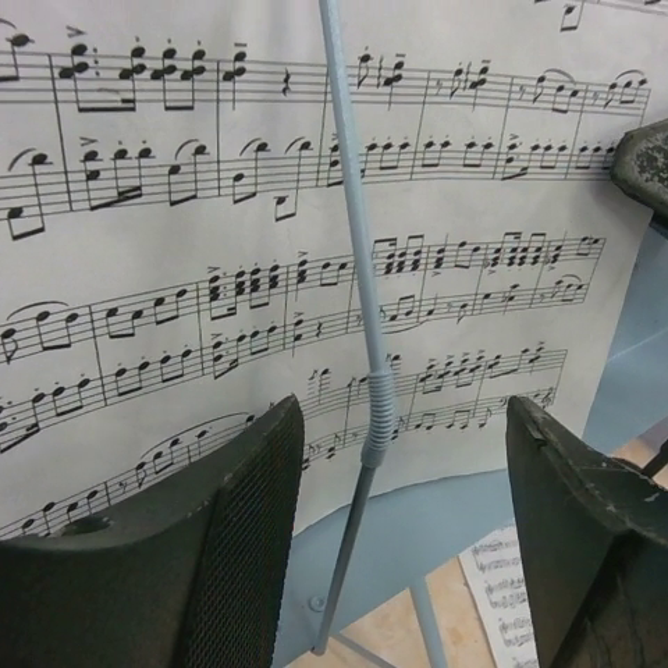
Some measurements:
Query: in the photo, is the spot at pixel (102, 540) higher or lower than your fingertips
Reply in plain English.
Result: The spot at pixel (102, 540) is lower in the photo.
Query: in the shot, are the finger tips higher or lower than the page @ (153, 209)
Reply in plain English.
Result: In the shot, the finger tips appear lower than the page @ (153, 209).
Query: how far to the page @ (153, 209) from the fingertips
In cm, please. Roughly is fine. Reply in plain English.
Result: Looks like 7 centimetres.
